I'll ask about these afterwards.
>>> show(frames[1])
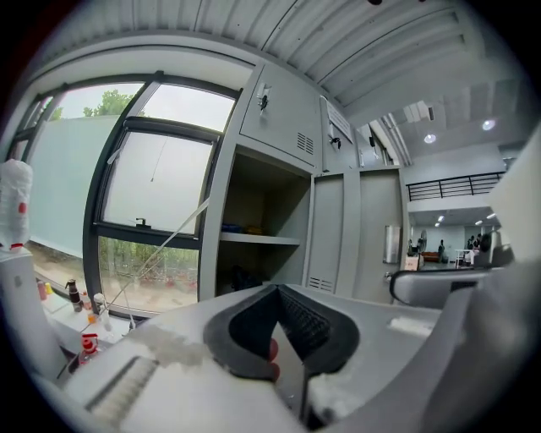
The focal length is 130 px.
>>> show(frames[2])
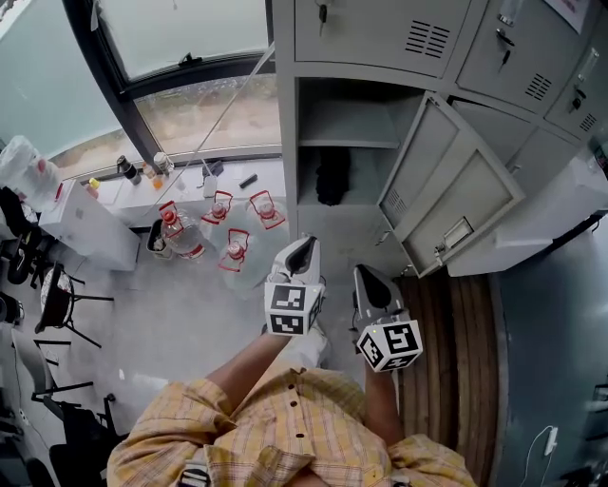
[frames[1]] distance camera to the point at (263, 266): 0.599 m
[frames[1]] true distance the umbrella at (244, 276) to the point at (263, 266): 0.227 m
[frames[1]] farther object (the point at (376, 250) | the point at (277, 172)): The point at (277, 172)
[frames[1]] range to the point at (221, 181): 0.247 m
